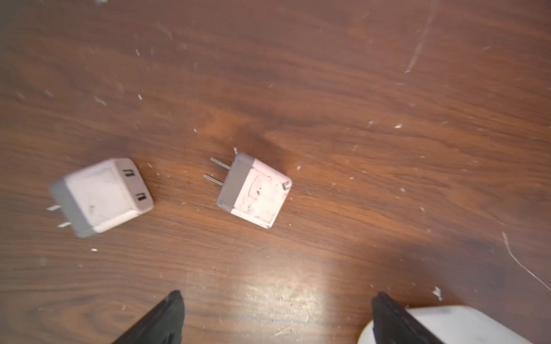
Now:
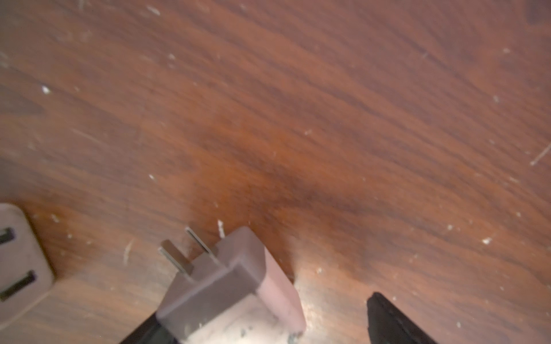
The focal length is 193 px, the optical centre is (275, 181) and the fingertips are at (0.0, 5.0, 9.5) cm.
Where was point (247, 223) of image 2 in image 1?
[250, 145]
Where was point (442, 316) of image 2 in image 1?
[389, 185]
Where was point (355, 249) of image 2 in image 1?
[316, 149]
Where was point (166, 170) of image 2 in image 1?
[202, 124]
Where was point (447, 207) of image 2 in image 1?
[365, 109]
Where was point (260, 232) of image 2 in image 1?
[257, 149]
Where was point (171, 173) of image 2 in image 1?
[204, 125]
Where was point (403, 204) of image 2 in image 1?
[336, 114]
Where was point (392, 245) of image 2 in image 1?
[338, 142]
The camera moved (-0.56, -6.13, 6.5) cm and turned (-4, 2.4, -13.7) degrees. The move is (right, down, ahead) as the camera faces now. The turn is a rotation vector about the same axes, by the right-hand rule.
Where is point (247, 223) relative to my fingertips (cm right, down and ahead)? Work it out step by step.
Same point in image 1: (250, 145)
Lens distortion: small
Without the rotation = (250, 145) rotated by (4, -2.4, 13.7) degrees = (252, 125)
Shift in y = 125 − 223 = -98 px
Pixels from centre = 125 − 181 = -56 px
Depth = (focal length × move down − pixels from centre × move ahead) ÷ shift = (193 × (-6.13) − (-56) × 6.5) ÷ (-98) = (-1183.09 − (-364)) ÷ (-98) = -819.09 ÷ (-98) = 8.4 cm
Right of the camera = (x − centre x) × depth ÷ focal length = (247 − 275) × 8.4 ÷ 193 = -1.2 cm
Down from the camera = (y − centre y) × depth ÷ focal length = (223 − 181) × 8.4 ÷ 193 = 1.8 cm
Offset = (right, down, depth) − fingertips = (-1.2, 1.8, 8.4) − (0.0, 5.0, 9.5) = (-1.2, -3.2, -1.1) cm
Is that point where the fingertips would close? no
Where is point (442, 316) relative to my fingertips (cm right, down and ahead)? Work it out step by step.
Same point in image 1: (389, 185)
Lens distortion: small
Without the rotation = (389, 185) rotated by (4, -2.4, 13.7) degrees = (376, 197)
Shift in y = 197 − 316 = -119 px
Pixels from centre = 197 − 181 = 16 px
Depth = (focal length × move down − pixels from centre × move ahead) ÷ shift = (193 × (-6.13) − 16 × 6.5) ÷ (-119) = (-1183.09 − 104) ÷ (-119) = -1287.09 ÷ (-119) = 10.8 cm
Right of the camera ≈ 9.4 cm
Down from the camera ≈ 7.0 cm
Offset = (right, down, depth) − fingertips = (9.4, 7.0, 10.8) − (0.0, 5.0, 9.5) = (9.4, 2.0, 1.3) cm
Is that point where the fingertips would close? no
